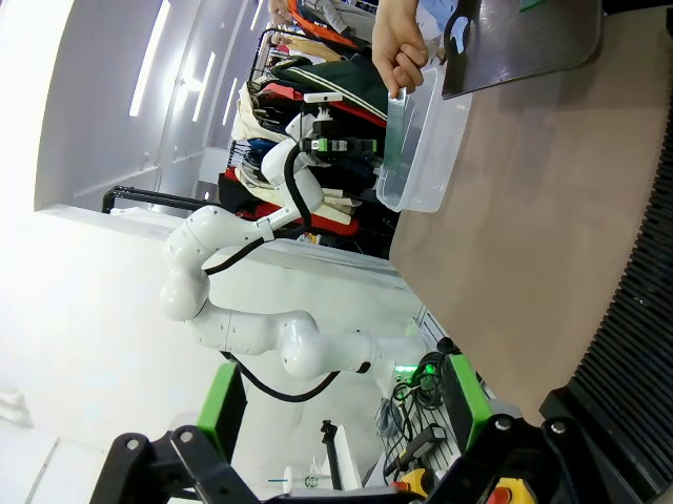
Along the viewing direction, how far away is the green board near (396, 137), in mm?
887 mm
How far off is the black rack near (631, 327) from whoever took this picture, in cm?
29.9 cm
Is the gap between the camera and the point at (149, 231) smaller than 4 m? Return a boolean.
True
